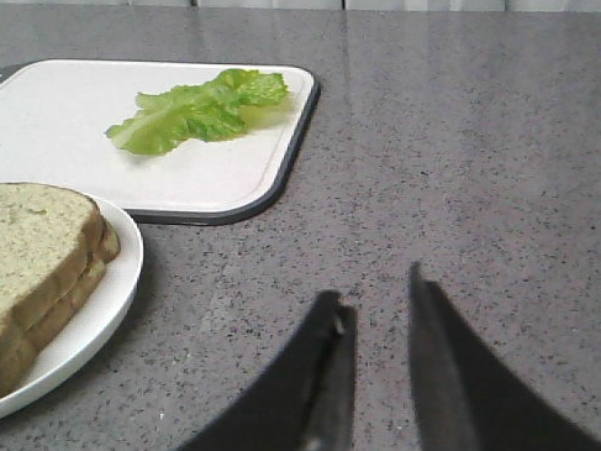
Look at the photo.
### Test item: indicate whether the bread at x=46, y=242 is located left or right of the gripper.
left

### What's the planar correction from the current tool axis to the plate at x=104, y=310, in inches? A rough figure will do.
6 in left; 5 in down

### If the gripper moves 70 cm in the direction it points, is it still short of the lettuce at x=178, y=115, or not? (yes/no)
no

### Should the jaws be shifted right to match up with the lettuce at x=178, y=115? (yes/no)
no

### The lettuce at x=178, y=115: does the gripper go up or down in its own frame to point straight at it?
down

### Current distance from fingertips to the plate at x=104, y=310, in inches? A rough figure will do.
about 11 in

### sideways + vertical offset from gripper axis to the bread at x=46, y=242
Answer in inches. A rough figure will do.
7 in left; 4 in down

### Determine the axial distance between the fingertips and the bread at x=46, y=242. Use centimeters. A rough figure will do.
about 21 cm

